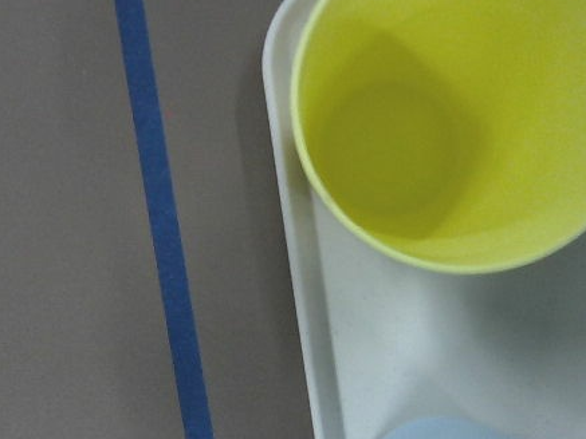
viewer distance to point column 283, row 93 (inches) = 8.6
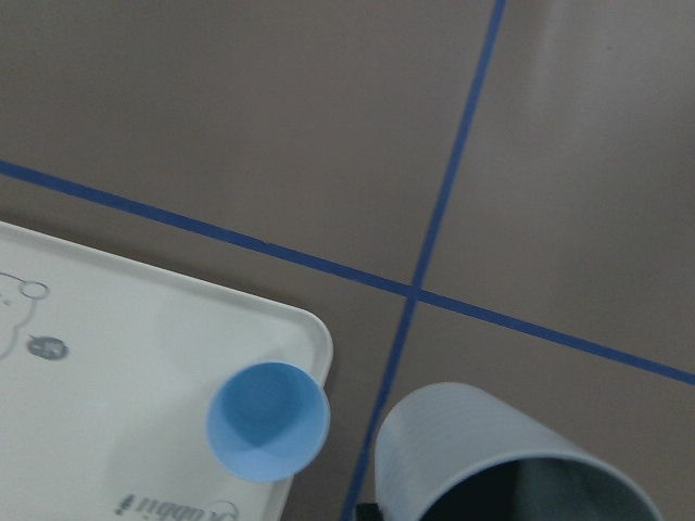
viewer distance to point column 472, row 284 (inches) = 17.4
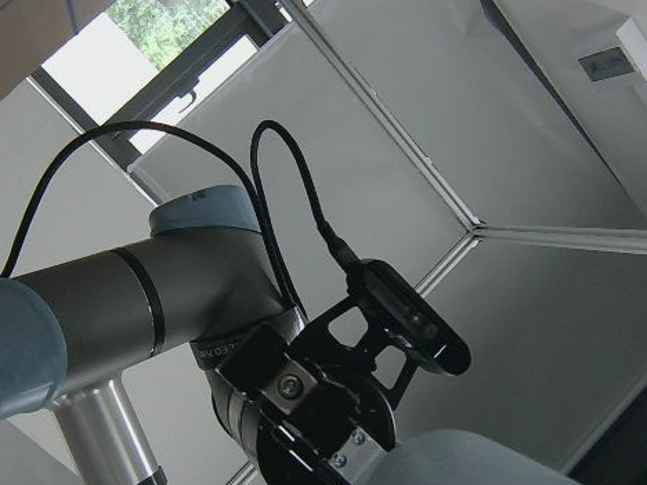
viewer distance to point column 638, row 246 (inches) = 42.0
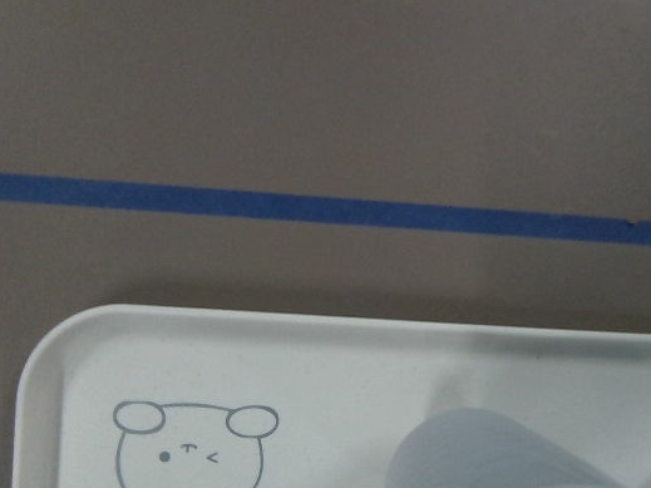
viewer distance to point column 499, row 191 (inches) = 9.0
